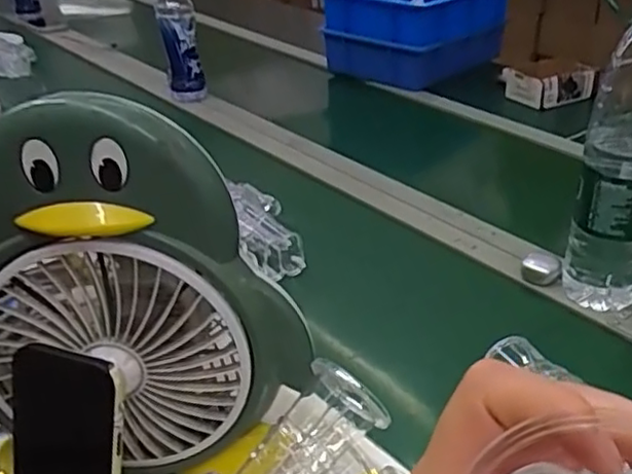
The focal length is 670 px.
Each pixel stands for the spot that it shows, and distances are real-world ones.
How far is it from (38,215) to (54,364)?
0.098 m

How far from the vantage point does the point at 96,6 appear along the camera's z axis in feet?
7.673

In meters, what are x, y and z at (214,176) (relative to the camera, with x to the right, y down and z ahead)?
(-0.065, -0.039, 0.460)

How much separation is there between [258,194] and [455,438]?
2.501 feet

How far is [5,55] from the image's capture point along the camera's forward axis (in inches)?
60.58

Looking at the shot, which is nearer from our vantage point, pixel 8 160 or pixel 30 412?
pixel 8 160

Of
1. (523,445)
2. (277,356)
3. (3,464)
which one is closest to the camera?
(523,445)

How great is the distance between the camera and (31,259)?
45.5cm

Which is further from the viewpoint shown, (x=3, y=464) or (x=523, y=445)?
(x=3, y=464)

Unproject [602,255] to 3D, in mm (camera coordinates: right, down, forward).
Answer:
(319, 19, 708)

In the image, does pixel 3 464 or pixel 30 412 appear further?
pixel 3 464

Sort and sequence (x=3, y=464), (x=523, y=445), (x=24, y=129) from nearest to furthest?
(x=523, y=445)
(x=24, y=129)
(x=3, y=464)

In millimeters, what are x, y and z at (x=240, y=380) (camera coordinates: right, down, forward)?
(-53, 104, 487)

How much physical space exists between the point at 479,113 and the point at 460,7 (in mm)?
222

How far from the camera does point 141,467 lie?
517 millimetres

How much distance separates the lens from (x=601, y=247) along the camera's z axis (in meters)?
0.707

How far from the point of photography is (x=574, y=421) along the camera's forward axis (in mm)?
149

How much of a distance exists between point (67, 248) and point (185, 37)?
37.69 inches

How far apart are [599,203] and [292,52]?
3.568ft

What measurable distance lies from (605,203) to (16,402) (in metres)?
0.542

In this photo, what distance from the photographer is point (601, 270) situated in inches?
28.02

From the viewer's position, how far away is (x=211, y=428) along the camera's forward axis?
0.501 meters

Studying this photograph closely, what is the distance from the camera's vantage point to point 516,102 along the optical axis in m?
1.325
